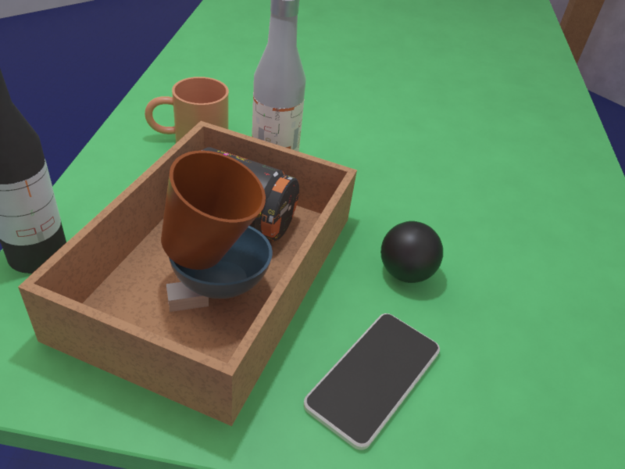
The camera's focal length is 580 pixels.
The estimated depth of the point at <25, 151> from the camera is 50.8 cm.
The point at <558, 443> is at a depth of 50.8 cm.
The range from the camera to the bottle at <280, 80> is 63.6 cm.
The z-distance from the camera to the phone at <371, 381> is 52.7 cm.
The ball at <412, 252> is at a depth of 58.9 cm.
The mug at <191, 110> is at a depth of 72.3 cm.
The point at <576, 366> appears at a camera distance of 57.2 cm.
